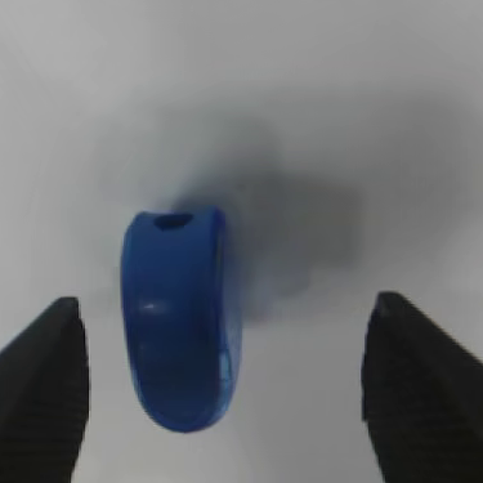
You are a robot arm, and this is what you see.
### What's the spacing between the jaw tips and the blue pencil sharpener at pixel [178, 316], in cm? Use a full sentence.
The gap between the jaw tips and the blue pencil sharpener at pixel [178, 316] is about 1.0 cm.

